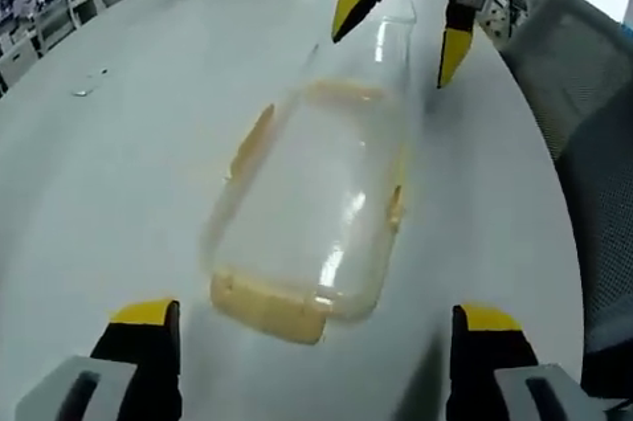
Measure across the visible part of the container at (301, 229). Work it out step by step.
True size ≈ 12.5 cm
Opposite edges: (246, 137), (403, 181)
Apparent size = √((403 - 246)² + (181 - 137)²) = 163 px
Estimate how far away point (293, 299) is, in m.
0.141
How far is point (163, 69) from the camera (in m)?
0.303
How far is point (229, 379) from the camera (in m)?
0.114
